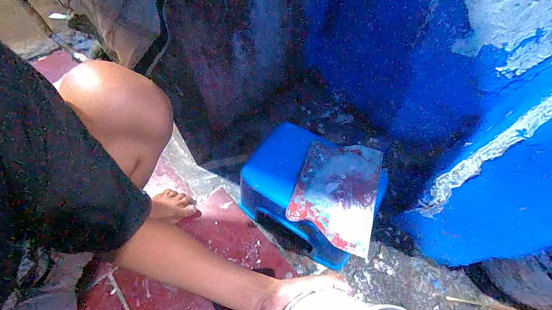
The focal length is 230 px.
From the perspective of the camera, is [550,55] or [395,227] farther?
[395,227]

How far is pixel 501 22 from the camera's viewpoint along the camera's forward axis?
383 millimetres

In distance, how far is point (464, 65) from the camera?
0.46m

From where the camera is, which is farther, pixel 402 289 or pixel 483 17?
pixel 402 289

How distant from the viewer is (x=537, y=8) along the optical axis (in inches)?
13.69

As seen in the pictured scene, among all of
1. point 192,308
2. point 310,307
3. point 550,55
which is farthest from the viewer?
point 192,308

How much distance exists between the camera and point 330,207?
0.42 m

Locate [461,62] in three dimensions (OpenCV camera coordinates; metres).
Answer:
(0.364, -0.181, 0.457)

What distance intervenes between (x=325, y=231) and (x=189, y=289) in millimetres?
224

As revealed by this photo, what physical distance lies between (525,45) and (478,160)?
0.773 feet

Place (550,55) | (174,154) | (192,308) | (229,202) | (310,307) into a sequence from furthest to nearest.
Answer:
(174,154), (229,202), (192,308), (550,55), (310,307)

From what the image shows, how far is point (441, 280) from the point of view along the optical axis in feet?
1.66

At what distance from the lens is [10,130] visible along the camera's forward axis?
0.722 ft

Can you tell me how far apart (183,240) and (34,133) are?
209 millimetres

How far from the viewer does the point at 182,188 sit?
0.61 metres

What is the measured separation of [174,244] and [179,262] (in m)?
0.03

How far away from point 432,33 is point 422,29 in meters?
0.02

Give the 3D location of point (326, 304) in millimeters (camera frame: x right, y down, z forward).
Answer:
(65, 192, 300)

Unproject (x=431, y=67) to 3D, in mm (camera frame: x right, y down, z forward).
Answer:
(328, -186, 494)

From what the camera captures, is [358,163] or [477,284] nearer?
[358,163]

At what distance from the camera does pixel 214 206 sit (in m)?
0.58

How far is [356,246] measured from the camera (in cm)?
38.0

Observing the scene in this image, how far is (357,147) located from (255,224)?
0.29m
